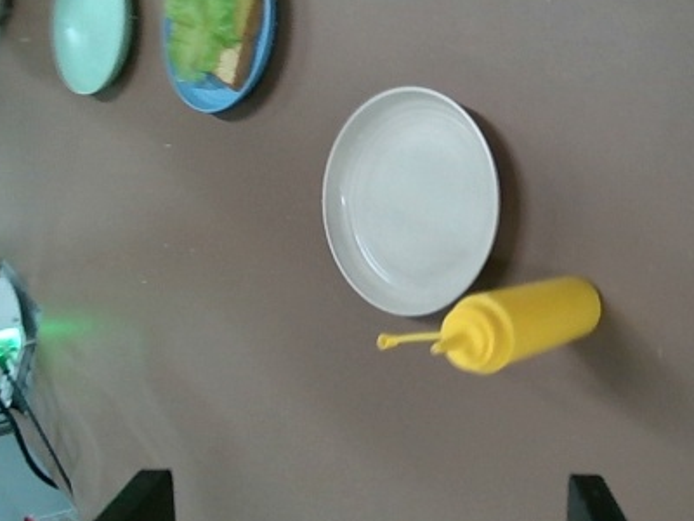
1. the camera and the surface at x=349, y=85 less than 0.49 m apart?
No
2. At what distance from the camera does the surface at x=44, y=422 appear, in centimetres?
120.1 cm
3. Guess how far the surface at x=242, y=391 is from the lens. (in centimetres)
80.5 cm
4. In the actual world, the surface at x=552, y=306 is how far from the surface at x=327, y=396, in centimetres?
33.2 cm
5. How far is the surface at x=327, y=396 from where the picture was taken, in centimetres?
70.4 cm
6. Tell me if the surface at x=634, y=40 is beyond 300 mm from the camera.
Yes
